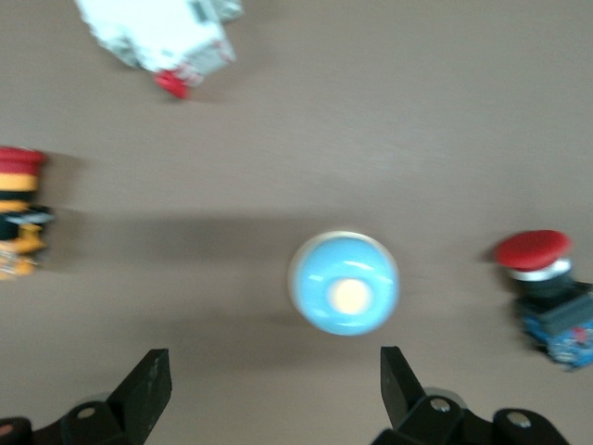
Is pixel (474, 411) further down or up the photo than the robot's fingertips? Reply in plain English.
In the photo, pixel (474, 411) appears further down.
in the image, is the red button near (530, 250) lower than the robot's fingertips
No.
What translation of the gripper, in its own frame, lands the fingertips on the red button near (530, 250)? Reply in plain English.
Expressed in the hand's own frame, the displacement to the red button near (530, 250) is 5.7 in right, 1.6 in up and 1.7 in forward.
